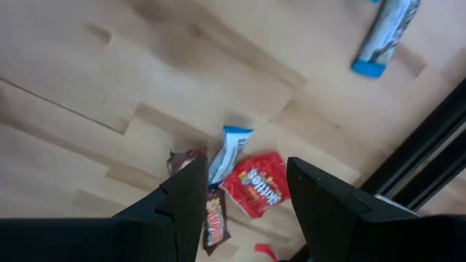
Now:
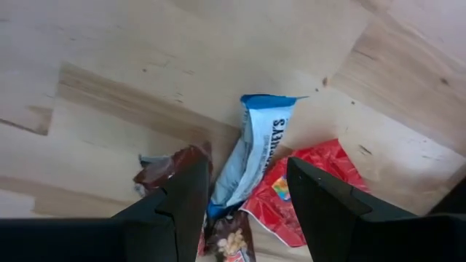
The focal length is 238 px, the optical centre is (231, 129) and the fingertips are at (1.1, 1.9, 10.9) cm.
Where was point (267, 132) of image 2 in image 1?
[235, 145]
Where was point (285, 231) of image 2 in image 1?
[247, 205]
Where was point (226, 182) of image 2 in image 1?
[212, 169]
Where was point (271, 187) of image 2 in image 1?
[238, 176]
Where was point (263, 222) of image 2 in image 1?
[233, 197]
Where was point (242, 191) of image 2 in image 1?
[220, 175]
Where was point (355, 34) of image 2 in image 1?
[286, 98]
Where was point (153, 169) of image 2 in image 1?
[178, 157]
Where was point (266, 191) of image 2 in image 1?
[236, 178]
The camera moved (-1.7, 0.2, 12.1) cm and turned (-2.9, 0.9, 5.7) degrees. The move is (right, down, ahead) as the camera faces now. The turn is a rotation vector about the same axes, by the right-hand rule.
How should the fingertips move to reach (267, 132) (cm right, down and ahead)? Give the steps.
Same point in image 1: (235, 145)
Lens distortion: small
Corrected for the turn = (235, 145) rotated by (2.9, -0.9, -5.7) degrees = (232, 133)
Disparity in x = 232 - 267 = -35 px
Pixels from centre = 232 - 231 = 1 px
Depth = (focal length · move right - pixels from centre · move ahead) / disparity = (238 · (-1.7) - 1 · 12.1) / (-35) = (-404.6 - 12.1) / (-35) = -416.7 / (-35) = 11.9 cm
Right of the camera = (x - centre x) · depth / focal length = (267 - 231) · 11.9 / 238 = 1.8 cm
Down from the camera = (y - centre y) · depth / focal length = (132 - 129) · 11.9 / 238 = 0.2 cm
Offset = (right, down, depth) - fingertips = (1.8, 0.2, 11.9) - (1.1, 1.9, 10.9) = (0.7, -1.7, 1.0) cm
Between the fingers? no
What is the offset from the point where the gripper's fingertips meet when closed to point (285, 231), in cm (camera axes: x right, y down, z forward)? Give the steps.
Same point in image 1: (247, 205)
Lens distortion: small
Corrected for the turn = (247, 205) rotated by (2.9, -0.9, -5.7) degrees = (250, 190)
Disparity in y = 190 - 231 = -41 px
Pixels from centre = 190 - 129 = 61 px
Depth = (focal length · move down - pixels from centre · move ahead) / disparity = (238 · 0.2 - 61 · 12.1) / (-41) = (47.6 - 738.1) / (-41) = -690.5 / (-41) = 16.8 cm
Right of the camera = (x - centre x) · depth / focal length = (285 - 231) · 16.8 / 238 = 3.8 cm
Down from the camera = (y - centre y) · depth / focal length = (231 - 129) · 16.8 / 238 = 7.2 cm
Offset = (right, down, depth) - fingertips = (3.8, 7.2, 16.8) - (1.1, 1.9, 10.9) = (2.7, 5.3, 5.9) cm
Between the fingers? no
